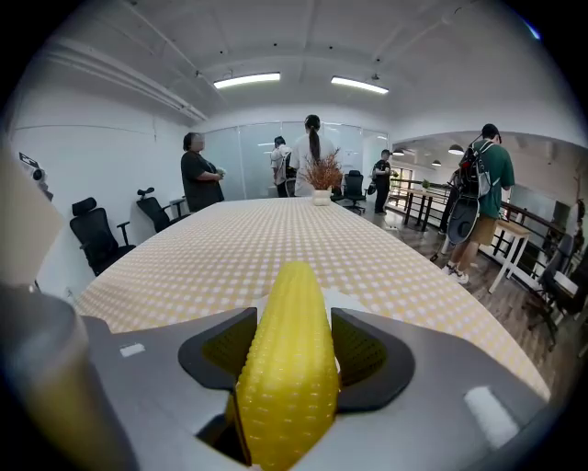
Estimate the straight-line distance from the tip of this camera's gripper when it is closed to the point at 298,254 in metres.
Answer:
0.172

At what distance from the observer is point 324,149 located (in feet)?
4.431

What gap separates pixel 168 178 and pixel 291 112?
3.217 meters

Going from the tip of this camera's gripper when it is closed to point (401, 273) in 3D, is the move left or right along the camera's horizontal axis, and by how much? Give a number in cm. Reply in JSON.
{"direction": "right", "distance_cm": 20.0}

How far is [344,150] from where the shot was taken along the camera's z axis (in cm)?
328.9

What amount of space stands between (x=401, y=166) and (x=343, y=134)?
3858mm

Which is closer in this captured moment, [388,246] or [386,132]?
[388,246]

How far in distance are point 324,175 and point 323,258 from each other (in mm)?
481

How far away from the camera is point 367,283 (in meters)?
0.193

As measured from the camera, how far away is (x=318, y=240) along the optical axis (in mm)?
333

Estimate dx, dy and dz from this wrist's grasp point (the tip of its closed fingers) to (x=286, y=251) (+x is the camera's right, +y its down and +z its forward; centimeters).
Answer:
(-0.8, -2.5, 17.9)

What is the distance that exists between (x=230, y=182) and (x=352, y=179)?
3.253 metres

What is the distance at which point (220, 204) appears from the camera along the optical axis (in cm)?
87.3

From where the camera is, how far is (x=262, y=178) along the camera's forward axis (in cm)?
340.7

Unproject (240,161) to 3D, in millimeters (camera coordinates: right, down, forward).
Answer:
(-1357, -1959, 3160)

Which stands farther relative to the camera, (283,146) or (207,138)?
(207,138)

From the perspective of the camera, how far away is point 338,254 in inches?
10.79

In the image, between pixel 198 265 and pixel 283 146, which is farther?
pixel 283 146

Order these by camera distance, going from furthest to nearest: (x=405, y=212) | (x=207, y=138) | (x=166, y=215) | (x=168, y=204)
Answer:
1. (x=405, y=212)
2. (x=207, y=138)
3. (x=168, y=204)
4. (x=166, y=215)

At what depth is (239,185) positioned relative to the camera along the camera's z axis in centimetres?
340.8

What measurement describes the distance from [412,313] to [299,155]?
161.8cm

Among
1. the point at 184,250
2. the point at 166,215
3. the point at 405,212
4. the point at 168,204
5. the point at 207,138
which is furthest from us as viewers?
the point at 405,212

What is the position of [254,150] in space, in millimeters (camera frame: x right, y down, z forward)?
(-966, -2205, 3089)

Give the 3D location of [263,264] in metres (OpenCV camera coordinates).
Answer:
(-0.054, 0.048, 0.245)

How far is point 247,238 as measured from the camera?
34.8cm

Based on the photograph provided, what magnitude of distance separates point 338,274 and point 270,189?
3582 mm
